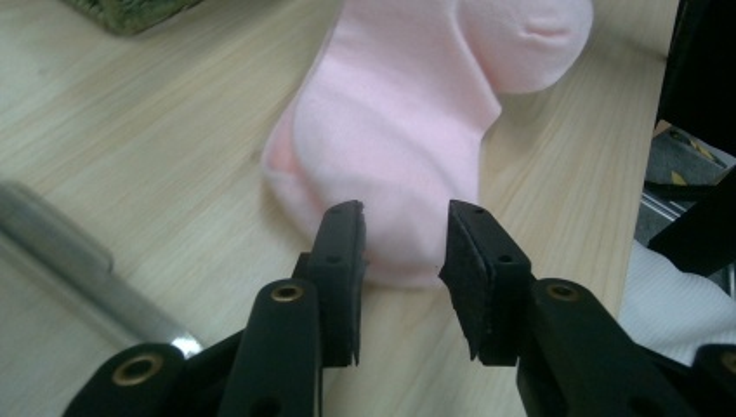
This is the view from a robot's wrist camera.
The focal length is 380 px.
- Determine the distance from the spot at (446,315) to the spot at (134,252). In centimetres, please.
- Best guess: 10.4 cm.
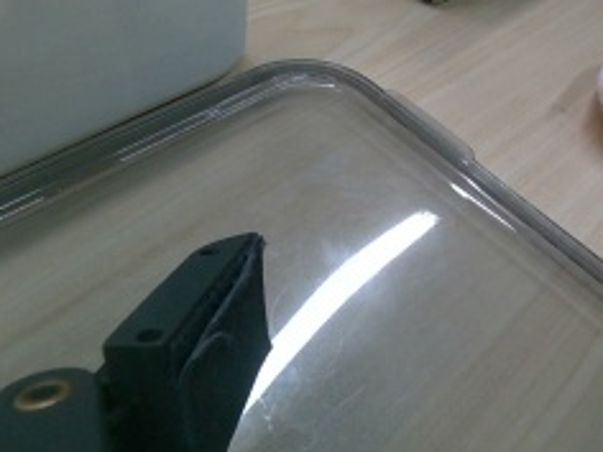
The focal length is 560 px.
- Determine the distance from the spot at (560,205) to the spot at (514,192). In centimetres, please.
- Best guess: 1.8 cm.
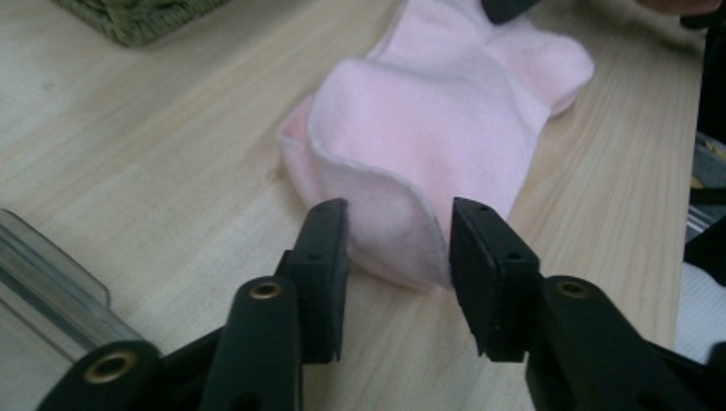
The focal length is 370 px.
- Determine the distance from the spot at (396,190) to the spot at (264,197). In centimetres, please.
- Best guess: 5.5 cm.
